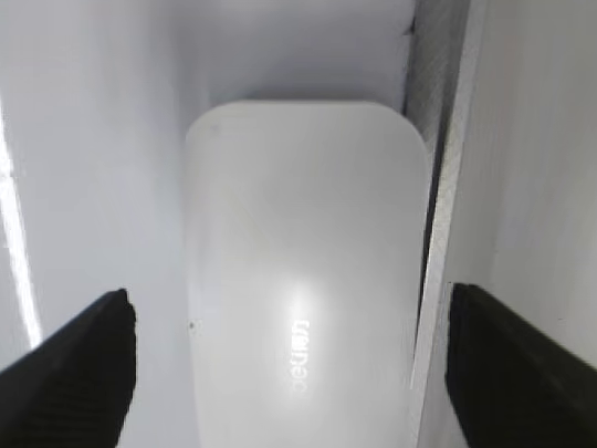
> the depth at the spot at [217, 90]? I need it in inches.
The camera is 6.2in from the spot at [217, 90].
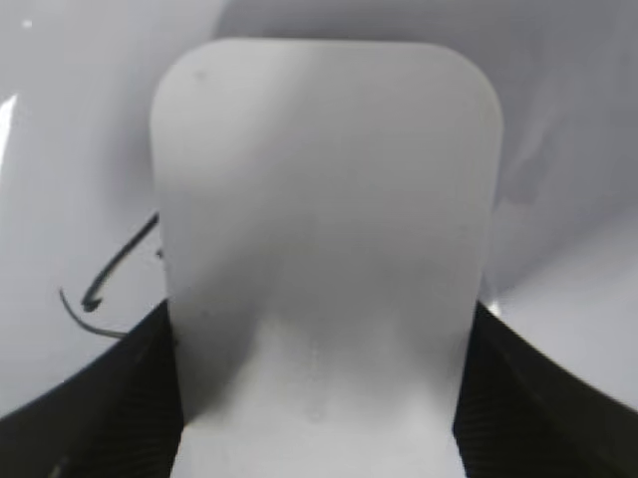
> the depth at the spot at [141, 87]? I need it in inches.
The camera is 4.5in from the spot at [141, 87].
